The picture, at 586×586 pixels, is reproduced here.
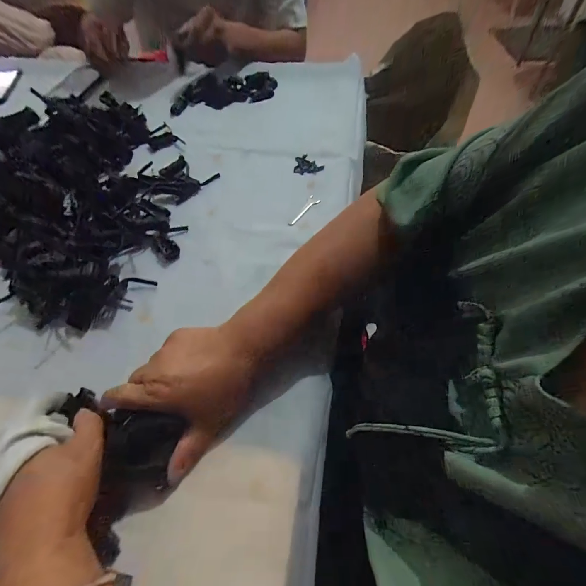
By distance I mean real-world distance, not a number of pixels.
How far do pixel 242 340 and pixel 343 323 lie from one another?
0.090 metres

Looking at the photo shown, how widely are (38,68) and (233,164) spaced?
648mm

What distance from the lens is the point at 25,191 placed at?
0.406m

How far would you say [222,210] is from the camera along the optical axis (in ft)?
1.487

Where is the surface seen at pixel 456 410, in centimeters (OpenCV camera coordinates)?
(10.4, 7.5, 20.9)

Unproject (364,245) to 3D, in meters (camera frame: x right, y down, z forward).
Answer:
(0.063, -0.042, 0.289)

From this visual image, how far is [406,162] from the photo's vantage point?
0.289 meters

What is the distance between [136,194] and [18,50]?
124.0 centimetres

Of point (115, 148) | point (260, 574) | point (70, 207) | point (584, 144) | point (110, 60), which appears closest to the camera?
point (584, 144)

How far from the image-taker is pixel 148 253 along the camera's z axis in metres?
0.420

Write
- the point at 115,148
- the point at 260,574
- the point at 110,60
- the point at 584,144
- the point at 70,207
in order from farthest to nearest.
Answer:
the point at 110,60
the point at 115,148
the point at 70,207
the point at 260,574
the point at 584,144

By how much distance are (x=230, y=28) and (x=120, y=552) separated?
2.834 ft

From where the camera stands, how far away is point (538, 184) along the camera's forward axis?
0.600 ft

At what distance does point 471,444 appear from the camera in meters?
0.184

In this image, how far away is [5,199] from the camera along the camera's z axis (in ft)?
1.340

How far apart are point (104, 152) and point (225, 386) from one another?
448mm

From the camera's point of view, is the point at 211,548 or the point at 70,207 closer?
the point at 211,548

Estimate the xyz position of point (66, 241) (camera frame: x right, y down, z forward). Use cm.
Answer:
(-27.8, -6.3, 40.3)

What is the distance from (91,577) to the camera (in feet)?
0.648

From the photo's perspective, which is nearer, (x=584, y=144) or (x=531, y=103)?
(x=584, y=144)

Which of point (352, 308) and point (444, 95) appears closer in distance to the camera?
point (352, 308)

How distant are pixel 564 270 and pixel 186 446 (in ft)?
0.952

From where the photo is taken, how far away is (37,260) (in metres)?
0.370
